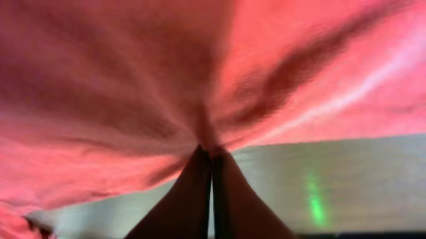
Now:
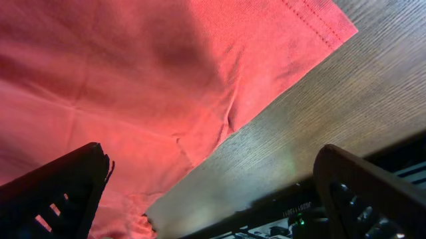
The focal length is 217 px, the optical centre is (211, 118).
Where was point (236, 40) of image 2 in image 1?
out of view
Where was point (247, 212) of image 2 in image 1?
out of view
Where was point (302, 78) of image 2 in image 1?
out of view
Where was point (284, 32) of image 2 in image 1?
out of view
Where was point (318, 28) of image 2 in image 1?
out of view
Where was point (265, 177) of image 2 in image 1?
[309, 223]
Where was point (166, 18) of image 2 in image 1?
out of view
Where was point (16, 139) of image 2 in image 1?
out of view
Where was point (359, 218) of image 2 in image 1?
on the gripper
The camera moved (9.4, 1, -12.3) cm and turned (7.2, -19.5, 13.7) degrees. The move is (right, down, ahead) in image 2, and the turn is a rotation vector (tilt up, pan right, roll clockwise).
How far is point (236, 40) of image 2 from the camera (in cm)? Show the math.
Match in image 1: out of view, so can't triangulate
Estimated depth: about 13.8 cm
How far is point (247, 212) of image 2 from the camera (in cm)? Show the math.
Match in image 1: out of view, so can't triangulate
Estimated depth: about 32.3 cm
